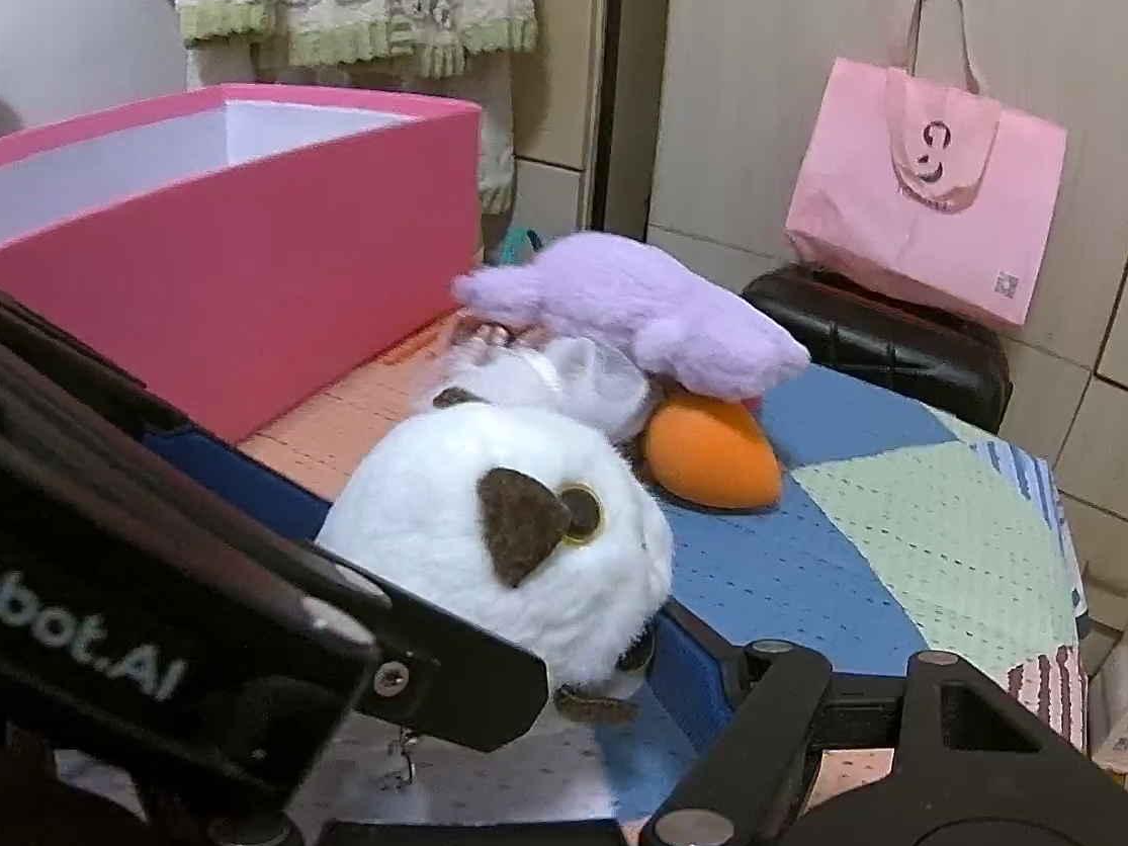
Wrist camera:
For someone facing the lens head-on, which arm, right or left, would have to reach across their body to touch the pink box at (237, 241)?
left
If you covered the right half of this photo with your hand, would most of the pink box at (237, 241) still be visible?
yes
